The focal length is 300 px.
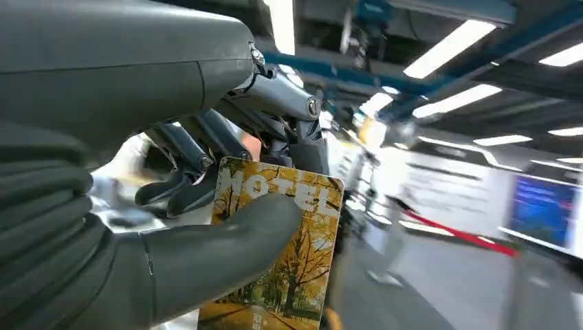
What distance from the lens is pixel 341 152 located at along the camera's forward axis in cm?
252.4

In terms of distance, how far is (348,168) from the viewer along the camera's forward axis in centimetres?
250.5

